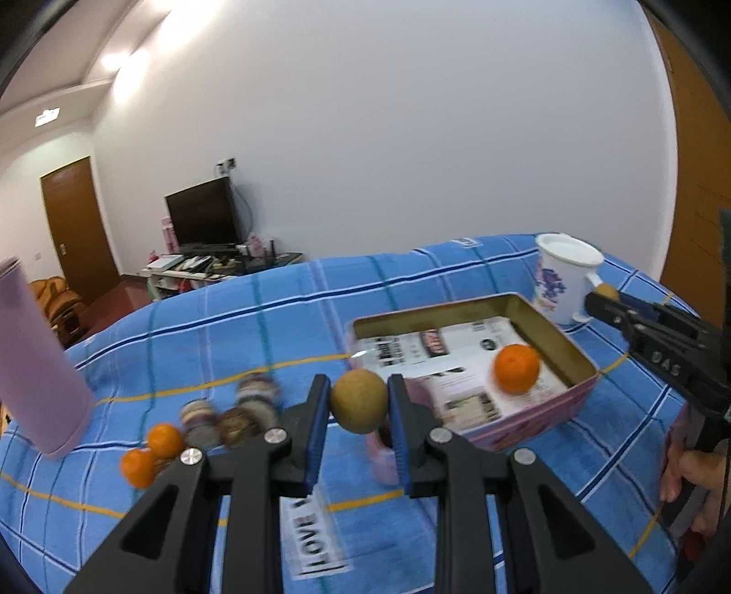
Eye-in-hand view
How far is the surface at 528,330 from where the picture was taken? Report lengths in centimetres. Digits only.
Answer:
27.5
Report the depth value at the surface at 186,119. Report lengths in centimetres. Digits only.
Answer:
139.5
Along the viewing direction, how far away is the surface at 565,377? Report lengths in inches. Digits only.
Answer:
8.5
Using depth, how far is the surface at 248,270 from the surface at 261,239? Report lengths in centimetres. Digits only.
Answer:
37.3
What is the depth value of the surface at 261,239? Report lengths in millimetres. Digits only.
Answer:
1660
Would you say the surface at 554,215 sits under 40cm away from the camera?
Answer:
No
